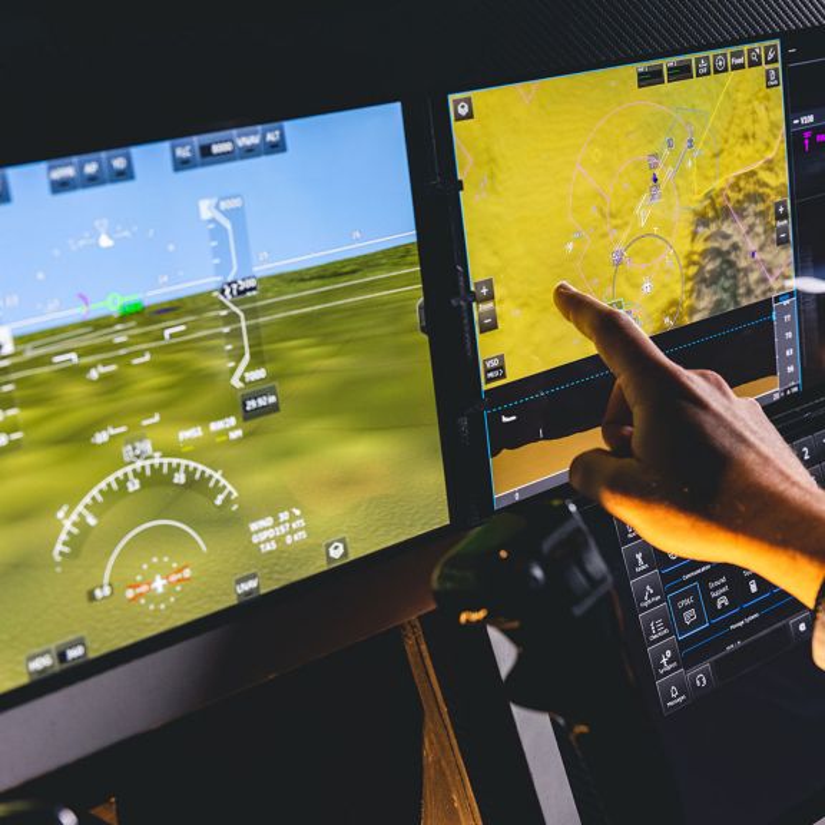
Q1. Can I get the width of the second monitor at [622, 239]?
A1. 25.0 centimetres.

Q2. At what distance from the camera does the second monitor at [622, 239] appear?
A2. 94.0 centimetres.

